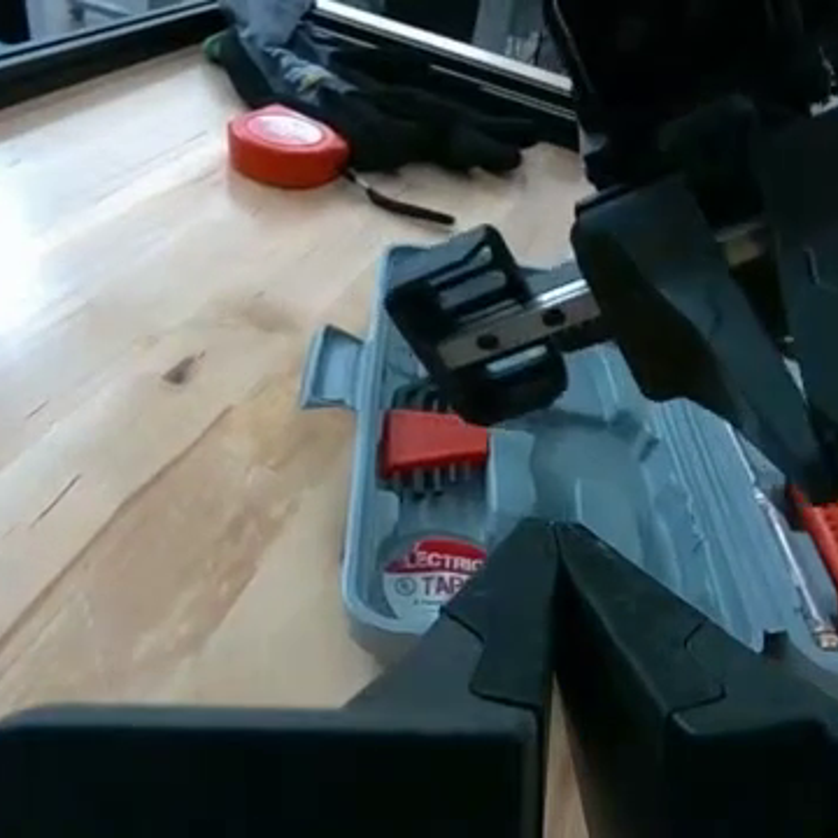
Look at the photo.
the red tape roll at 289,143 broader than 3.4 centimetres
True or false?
True.
